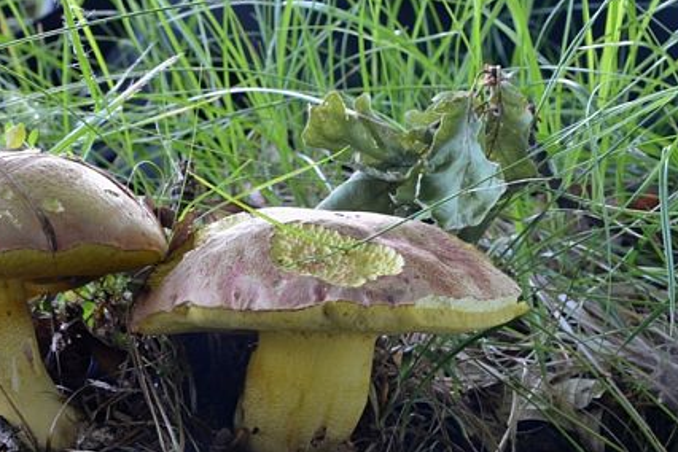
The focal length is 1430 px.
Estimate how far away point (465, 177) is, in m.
0.444
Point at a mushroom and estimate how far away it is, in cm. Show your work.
Pixel: (319, 311)
Opposite edges: (137, 330), (513, 282)
Apparent size = √((513 - 137)² + (330 - 282)²) = 379 px
Real size ≈ 10.7 cm
Depth = focal length · real size / apparent size = 1430 · 10.7 / 379 = 40.4 cm
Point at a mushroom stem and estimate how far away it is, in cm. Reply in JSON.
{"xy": [0, 360], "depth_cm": 44.2}
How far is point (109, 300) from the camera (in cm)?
47.3
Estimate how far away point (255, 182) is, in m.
0.584
